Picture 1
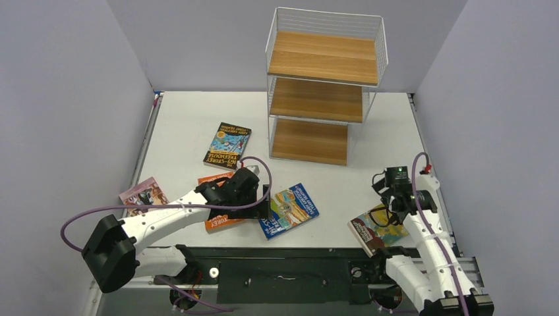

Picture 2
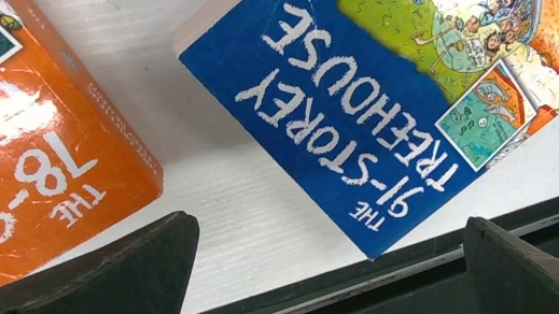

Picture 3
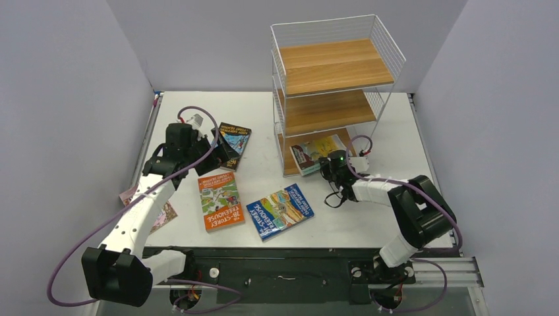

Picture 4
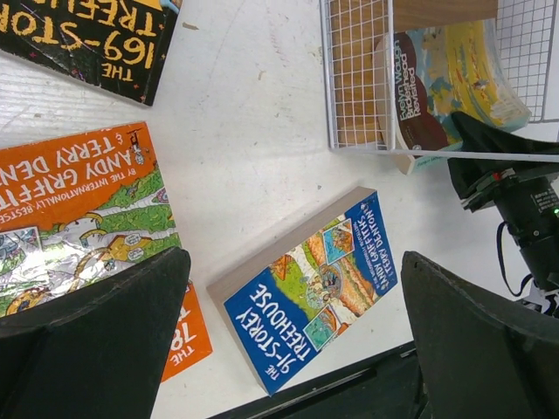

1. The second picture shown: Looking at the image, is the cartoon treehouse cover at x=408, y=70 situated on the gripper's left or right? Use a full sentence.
To grasp the cartoon treehouse cover at x=408, y=70, the jaws have to slide right.
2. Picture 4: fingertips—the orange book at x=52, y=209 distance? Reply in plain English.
Distance from the fingertips to the orange book at x=52, y=209: 17.5 cm.
